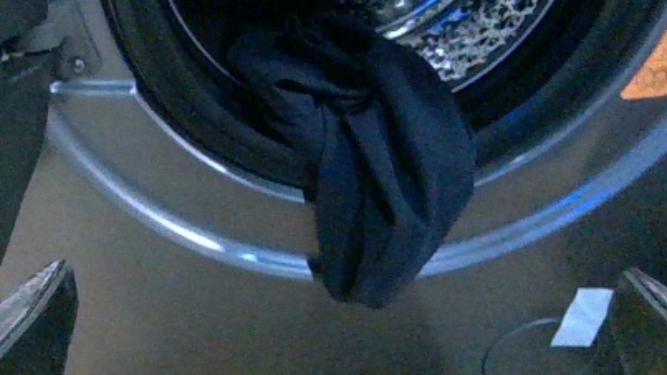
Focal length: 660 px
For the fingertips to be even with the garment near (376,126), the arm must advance 38.5 centimetres.
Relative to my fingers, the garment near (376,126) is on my right.
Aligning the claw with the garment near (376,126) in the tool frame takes 7.1 centimetres right and 16.6 centimetres down.
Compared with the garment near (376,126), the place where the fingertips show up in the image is lower.
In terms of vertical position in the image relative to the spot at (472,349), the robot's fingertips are further up.
